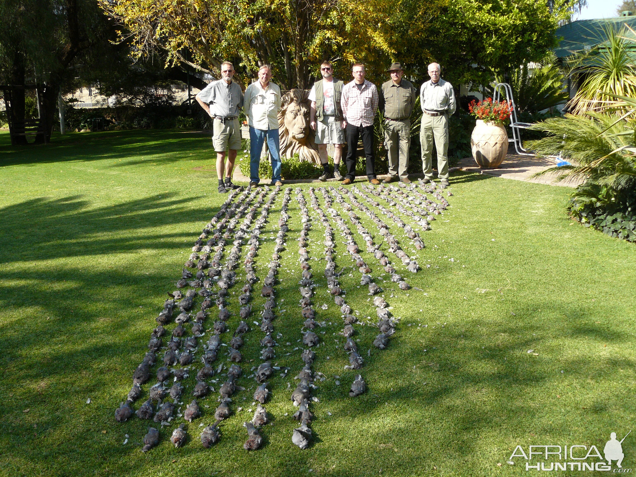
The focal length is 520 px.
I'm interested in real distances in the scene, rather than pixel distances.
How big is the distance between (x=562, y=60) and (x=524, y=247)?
15441 mm

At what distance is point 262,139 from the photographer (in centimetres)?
926

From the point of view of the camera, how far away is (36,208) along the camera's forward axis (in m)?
8.55

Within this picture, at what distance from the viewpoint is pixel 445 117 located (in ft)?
28.7

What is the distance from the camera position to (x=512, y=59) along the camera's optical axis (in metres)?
14.1

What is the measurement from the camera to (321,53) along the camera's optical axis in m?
11.2

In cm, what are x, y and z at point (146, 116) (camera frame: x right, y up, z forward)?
(-1116, 794, 3347)

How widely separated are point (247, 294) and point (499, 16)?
11748 mm

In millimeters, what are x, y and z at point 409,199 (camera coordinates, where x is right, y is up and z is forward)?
(1423, 611, 8023)

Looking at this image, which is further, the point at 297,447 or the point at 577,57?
the point at 577,57

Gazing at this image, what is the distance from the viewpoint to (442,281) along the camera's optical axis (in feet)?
15.4

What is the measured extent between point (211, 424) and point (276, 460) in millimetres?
467

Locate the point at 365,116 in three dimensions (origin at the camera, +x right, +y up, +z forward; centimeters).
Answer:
(83, 212, 895)

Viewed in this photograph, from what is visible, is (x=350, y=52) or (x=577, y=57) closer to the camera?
(x=350, y=52)

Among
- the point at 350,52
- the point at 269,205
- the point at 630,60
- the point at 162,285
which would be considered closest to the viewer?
the point at 162,285

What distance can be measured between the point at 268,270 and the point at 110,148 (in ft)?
54.2

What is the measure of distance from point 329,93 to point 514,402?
7.21m

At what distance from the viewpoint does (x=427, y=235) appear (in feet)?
20.1

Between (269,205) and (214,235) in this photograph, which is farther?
(269,205)

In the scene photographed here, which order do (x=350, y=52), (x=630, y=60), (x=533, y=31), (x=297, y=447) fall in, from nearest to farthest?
(x=297, y=447) → (x=630, y=60) → (x=350, y=52) → (x=533, y=31)

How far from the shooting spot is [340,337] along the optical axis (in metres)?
3.76

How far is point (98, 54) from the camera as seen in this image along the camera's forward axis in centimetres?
2058

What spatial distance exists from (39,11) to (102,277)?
1609cm
